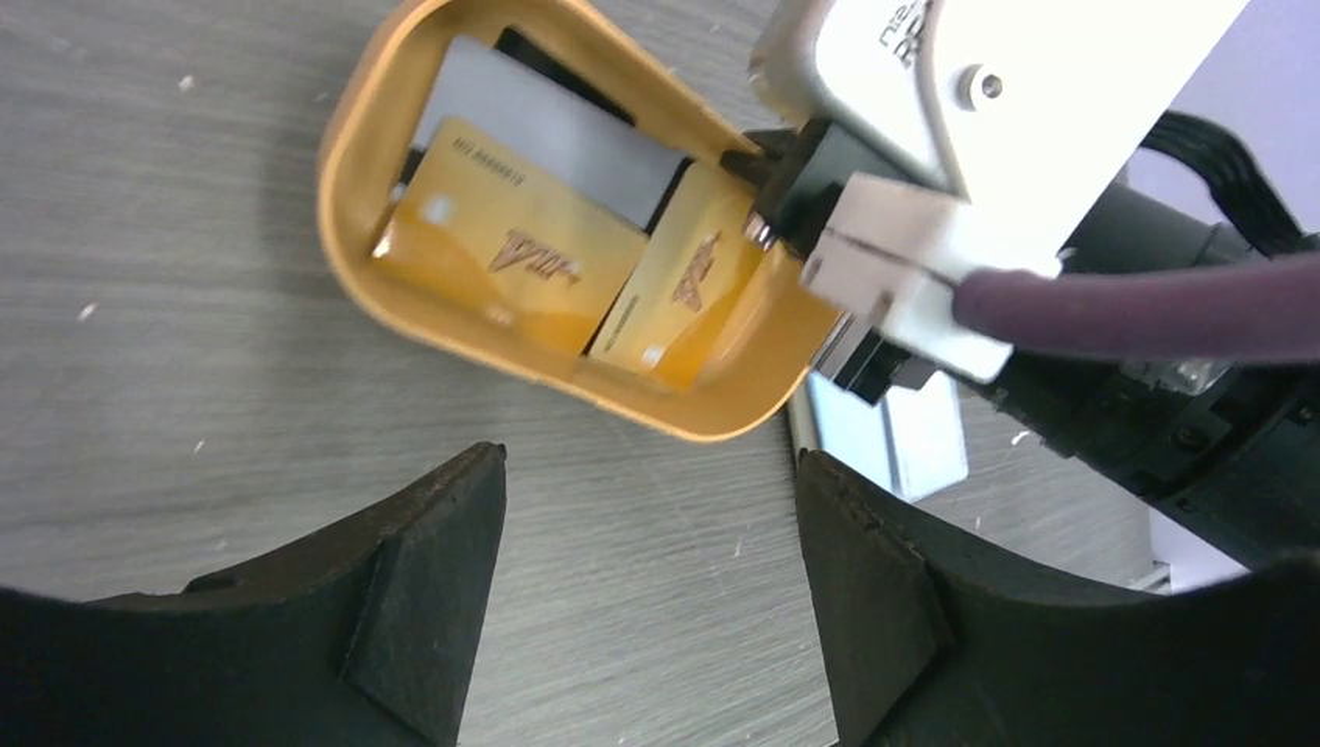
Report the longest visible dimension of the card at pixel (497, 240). 8.1 centimeters
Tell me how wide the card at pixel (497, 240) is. 5.3 centimeters
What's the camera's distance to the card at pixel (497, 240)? 22.4 centimeters
